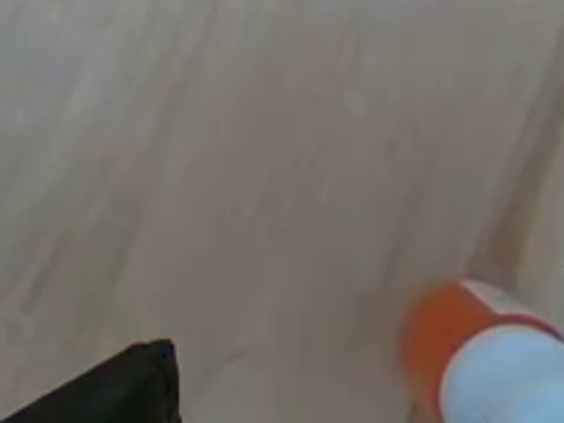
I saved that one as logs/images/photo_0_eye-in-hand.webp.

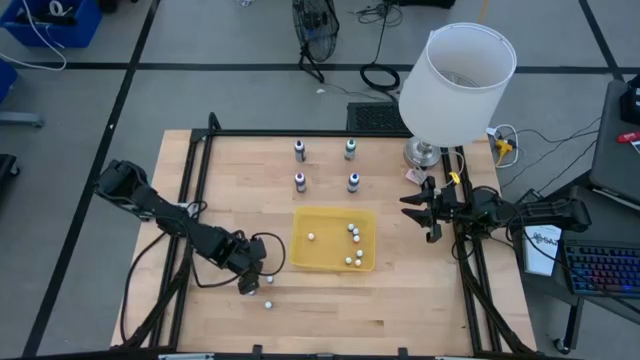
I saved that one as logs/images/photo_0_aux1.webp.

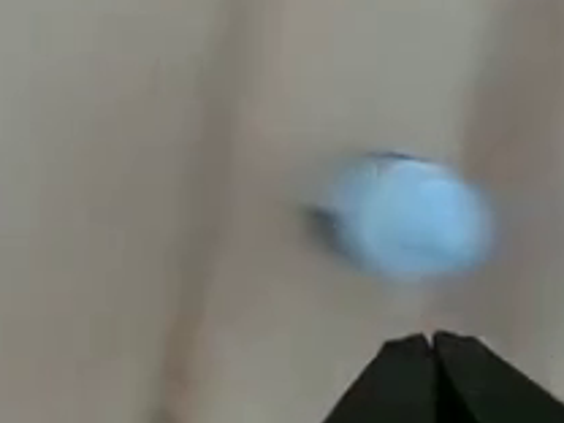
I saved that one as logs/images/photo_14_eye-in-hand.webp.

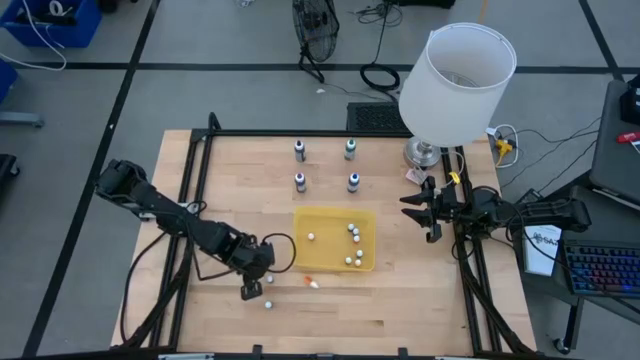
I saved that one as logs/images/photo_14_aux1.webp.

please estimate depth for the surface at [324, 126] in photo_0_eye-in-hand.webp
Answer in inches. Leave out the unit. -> 5.0
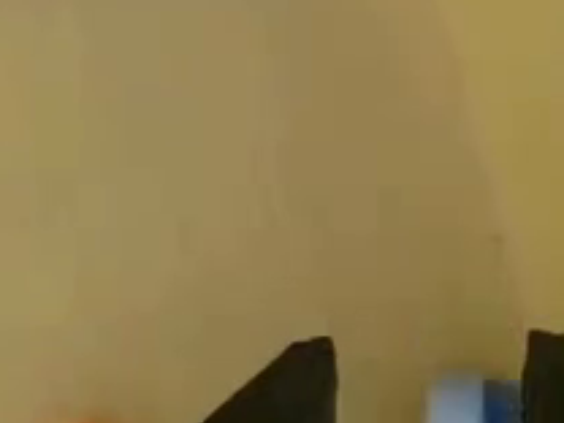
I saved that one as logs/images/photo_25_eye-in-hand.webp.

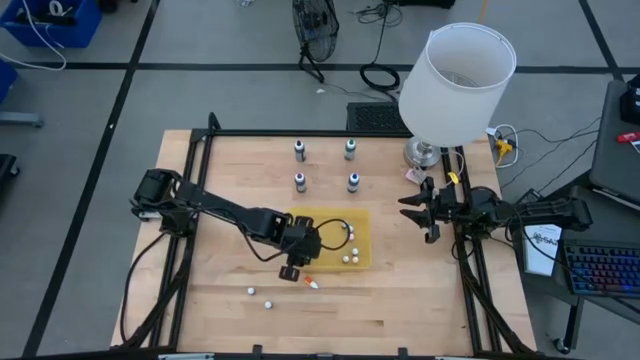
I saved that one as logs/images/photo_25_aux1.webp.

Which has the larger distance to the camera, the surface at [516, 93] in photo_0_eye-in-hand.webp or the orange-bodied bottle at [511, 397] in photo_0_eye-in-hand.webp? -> surface at [516, 93] in photo_0_eye-in-hand.webp
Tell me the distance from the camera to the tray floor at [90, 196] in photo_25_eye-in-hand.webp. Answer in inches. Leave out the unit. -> 6.7
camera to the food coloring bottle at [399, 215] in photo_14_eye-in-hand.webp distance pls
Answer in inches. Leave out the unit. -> 5.0
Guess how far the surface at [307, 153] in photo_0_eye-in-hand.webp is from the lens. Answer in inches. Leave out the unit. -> 5.0
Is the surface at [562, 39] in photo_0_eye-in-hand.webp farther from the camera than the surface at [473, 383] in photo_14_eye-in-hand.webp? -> Yes
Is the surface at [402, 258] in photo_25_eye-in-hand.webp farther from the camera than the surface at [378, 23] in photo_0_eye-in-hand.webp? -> Yes
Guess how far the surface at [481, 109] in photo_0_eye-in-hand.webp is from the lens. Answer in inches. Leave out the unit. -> 5.0
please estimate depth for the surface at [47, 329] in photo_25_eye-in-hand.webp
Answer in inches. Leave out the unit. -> 6.6
